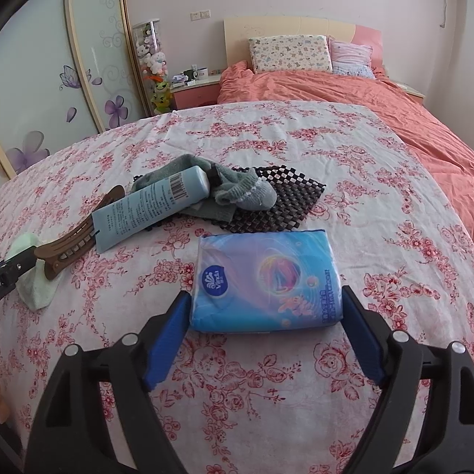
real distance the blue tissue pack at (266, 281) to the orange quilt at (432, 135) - 1.259 metres
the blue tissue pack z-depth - 0.104 metres
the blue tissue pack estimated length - 0.071 metres
